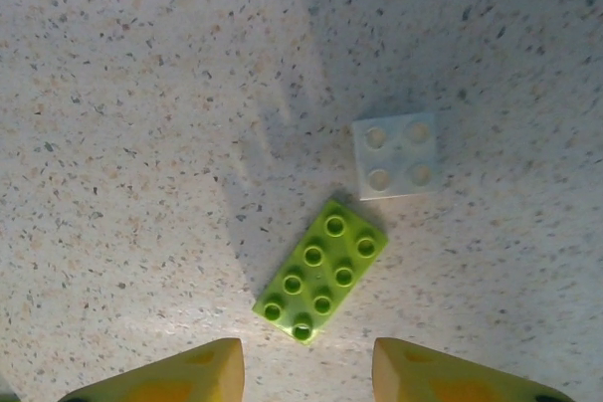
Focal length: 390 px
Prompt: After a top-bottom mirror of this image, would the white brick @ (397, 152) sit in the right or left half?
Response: Right.

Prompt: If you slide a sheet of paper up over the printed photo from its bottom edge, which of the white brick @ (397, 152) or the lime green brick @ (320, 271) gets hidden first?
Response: The lime green brick.

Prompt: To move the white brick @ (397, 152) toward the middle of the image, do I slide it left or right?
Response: Left.

